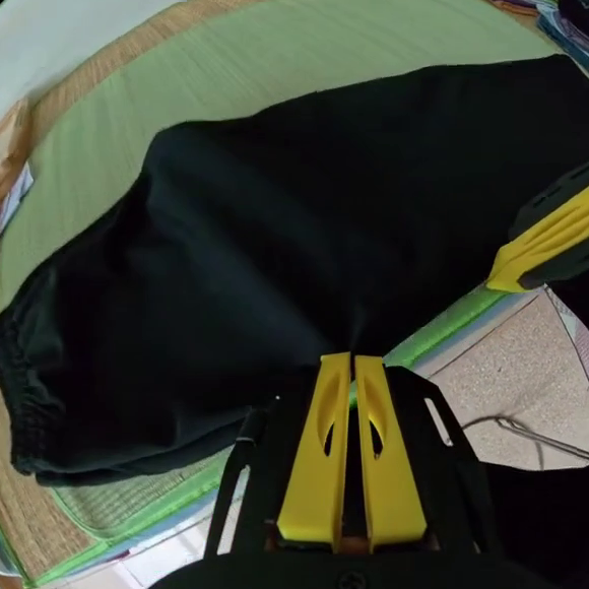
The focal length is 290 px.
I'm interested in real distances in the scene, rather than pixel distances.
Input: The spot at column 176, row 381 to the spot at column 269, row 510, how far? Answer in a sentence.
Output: The straight-line distance between the spot at column 176, row 381 and the spot at column 269, row 510 is 22.9 centimetres.
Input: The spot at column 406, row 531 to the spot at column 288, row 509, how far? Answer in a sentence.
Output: The straight-line distance between the spot at column 406, row 531 and the spot at column 288, row 509 is 3.0 centimetres.
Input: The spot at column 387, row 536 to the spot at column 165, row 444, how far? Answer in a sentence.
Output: The straight-line distance between the spot at column 387, row 536 and the spot at column 165, row 444 is 25.9 centimetres.
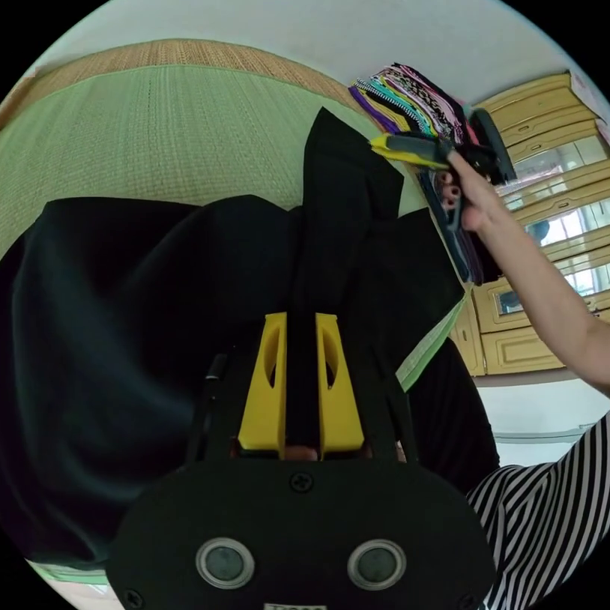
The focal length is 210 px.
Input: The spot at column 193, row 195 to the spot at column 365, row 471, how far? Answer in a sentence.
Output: The straight-line distance between the spot at column 193, row 195 and the spot at column 365, row 471 is 27.4 centimetres.
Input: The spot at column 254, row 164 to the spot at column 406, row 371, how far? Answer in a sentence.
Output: The straight-line distance between the spot at column 254, row 164 and the spot at column 406, row 371 is 39.4 centimetres.
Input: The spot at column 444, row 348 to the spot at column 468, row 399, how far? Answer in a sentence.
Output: The straight-line distance between the spot at column 444, row 348 and the spot at column 468, row 399 is 13.8 centimetres.
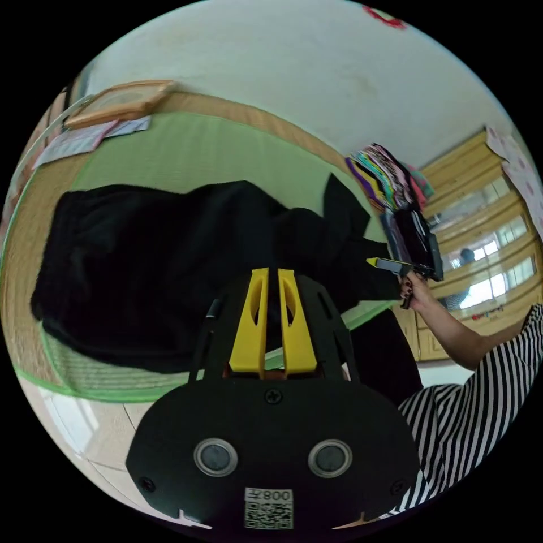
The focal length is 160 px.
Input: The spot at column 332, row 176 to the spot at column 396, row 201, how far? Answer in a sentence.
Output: The straight-line distance between the spot at column 332, row 176 and the spot at column 396, row 201 is 56.2 centimetres.
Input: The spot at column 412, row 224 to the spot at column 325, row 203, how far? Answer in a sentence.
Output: The straight-line distance between the spot at column 412, row 224 and the spot at column 325, row 203 is 63.0 centimetres.
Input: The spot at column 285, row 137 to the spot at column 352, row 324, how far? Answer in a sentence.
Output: The straight-line distance between the spot at column 285, row 137 and the spot at column 352, row 324 is 79.2 centimetres.
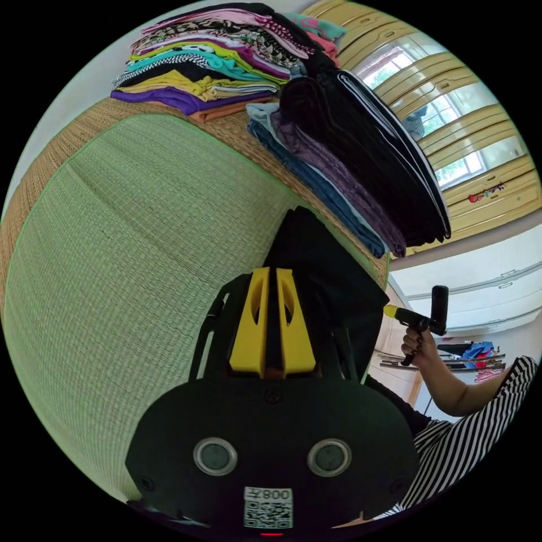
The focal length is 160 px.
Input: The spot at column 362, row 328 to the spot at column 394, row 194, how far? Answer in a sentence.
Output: The straight-line distance between the spot at column 362, row 328 and the spot at column 394, row 194 is 27.1 centimetres.
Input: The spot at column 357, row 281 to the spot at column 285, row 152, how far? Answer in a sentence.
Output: The straight-line distance between the spot at column 357, row 281 and the spot at column 285, row 152 is 29.1 centimetres.
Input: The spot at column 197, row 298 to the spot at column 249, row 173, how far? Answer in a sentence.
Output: The straight-line distance between the spot at column 197, row 298 and the spot at column 249, row 173 is 22.6 centimetres.
